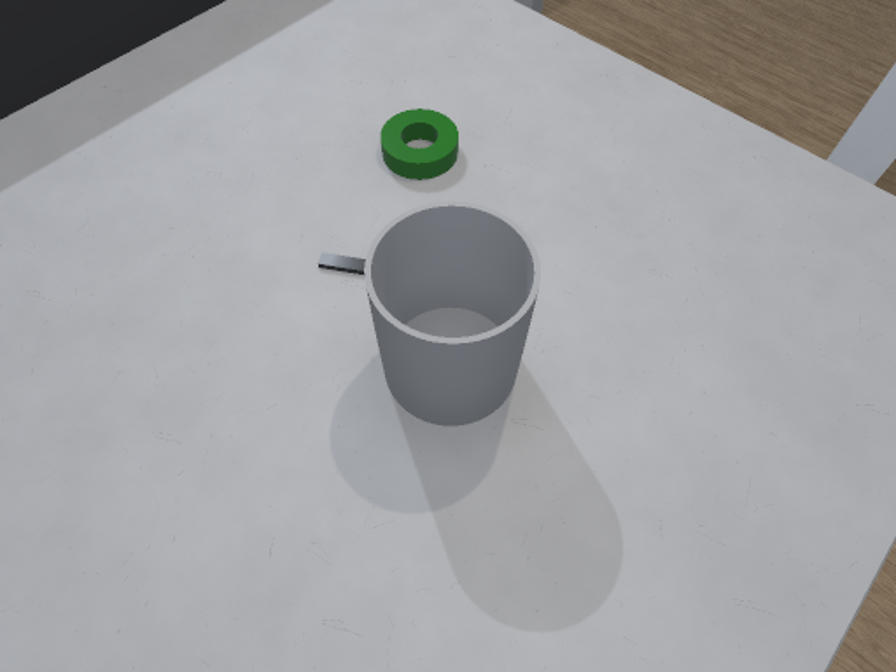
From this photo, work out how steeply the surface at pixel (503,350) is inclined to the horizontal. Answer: 89°.
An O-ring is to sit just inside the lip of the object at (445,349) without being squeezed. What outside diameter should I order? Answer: 0.090m.
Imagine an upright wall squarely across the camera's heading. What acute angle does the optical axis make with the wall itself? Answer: 31°.
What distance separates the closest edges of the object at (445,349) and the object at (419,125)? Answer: 0.132m.
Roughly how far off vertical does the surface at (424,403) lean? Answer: 1°.
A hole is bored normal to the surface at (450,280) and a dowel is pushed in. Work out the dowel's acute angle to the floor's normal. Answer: 89°.
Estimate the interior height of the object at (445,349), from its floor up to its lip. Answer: 0.107m.
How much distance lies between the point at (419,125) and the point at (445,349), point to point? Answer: 0.291m.
